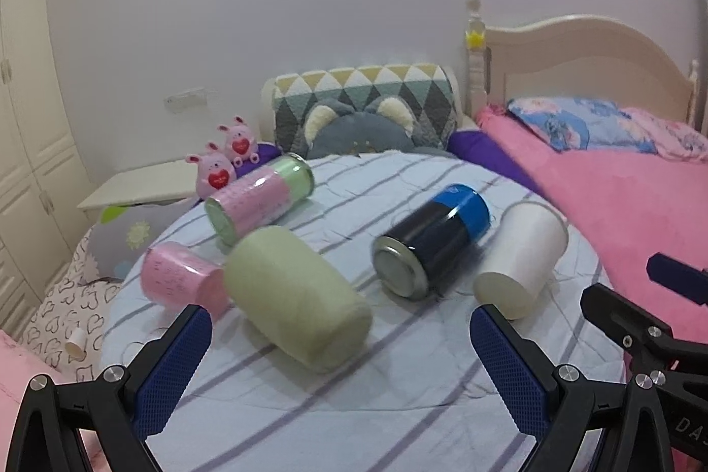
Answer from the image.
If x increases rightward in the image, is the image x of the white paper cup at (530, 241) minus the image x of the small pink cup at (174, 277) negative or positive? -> positive
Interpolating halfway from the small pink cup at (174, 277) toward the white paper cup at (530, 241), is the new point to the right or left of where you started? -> right
